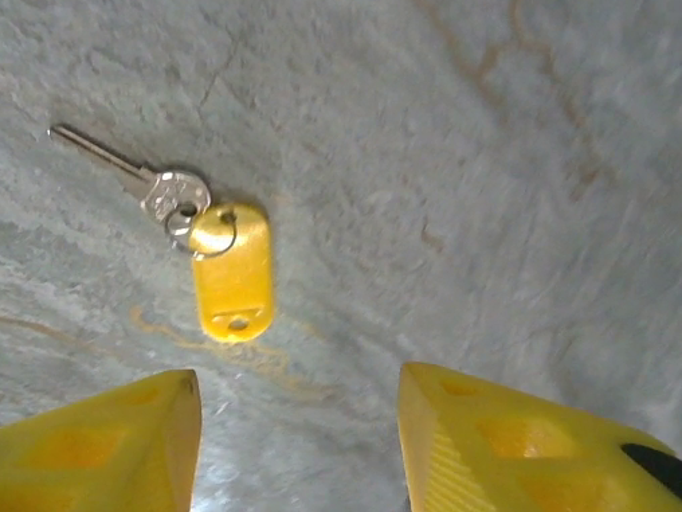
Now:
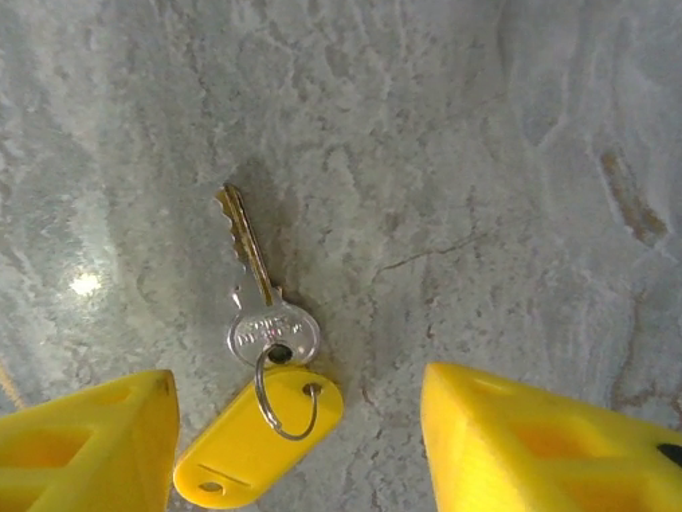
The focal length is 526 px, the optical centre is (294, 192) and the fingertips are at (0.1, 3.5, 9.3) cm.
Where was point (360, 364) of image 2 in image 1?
[251, 180]
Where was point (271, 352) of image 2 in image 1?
[183, 211]
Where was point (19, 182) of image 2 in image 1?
out of view
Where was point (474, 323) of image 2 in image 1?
[300, 96]
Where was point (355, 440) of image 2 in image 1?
[303, 233]
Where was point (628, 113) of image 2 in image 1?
out of view
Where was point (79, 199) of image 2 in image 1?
out of view
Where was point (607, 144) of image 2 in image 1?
out of view
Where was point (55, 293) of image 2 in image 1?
[32, 264]
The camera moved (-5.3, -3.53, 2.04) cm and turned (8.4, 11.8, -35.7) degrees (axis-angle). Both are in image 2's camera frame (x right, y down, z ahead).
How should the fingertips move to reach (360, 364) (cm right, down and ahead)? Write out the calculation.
In image 1: (251, 180)
Lens distortion: small
Without the rotation = (251, 180) rotated by (-8.4, -11.8, 35.7) degrees = (137, 196)
Disparity in x = 137 - 360 = -223 px
Pixels from centre = 137 - 294 = -157 px
Depth = (focal length * move right - pixels from centre * move ahead) / disparity = (526 * (-5.3) - (-157) * 2.04) / (-223) = (-2787.8 - (-320.28)) / (-223) = -2467.52 / (-223) = 11.1 cm
Right of the camera = (x - centre x) * depth / focal length = (360 - 294) * 11.1 / 526 = 1.4 cm
Down from the camera = (y - centre y) * depth / focal length = (364 - 192) * 11.1 / 526 = 3.6 cm
From the fingertips = (right, down, depth) - fingertips = (1.4, 3.6, 11.1) - (0.1, 3.5, 9.3) = (1.3, 0.1, 1.8) cm
Between the fingers? no
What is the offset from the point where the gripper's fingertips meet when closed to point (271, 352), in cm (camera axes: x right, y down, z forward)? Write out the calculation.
In image 1: (183, 211)
Lens distortion: small
Without the rotation = (183, 211) rotated by (-8.4, -11.8, 35.7) degrees = (55, 180)
Disparity in x = 55 - 271 = -216 px
Pixels from centre = 55 - 294 = -239 px
Depth = (focal length * move right - pixels from centre * move ahead) / disparity = (526 * (-5.3) - (-239) * 2.04) / (-216) = (-2787.8 - (-487.56)) / (-216) = -2300.24 / (-216) = 10.6 cm
Right of the camera = (x - centre x) * depth / focal length = (271 - 294) * 10.6 / 526 = -0.5 cm
Down from the camera = (y - centre y) * depth / focal length = (352 - 192) * 10.6 / 526 = 3.2 cm
From the fingertips = (right, down, depth) - fingertips = (-0.5, 3.2, 10.6) - (0.1, 3.5, 9.3) = (-0.6, -0.3, 1.3) cm
Between the fingers? maybe
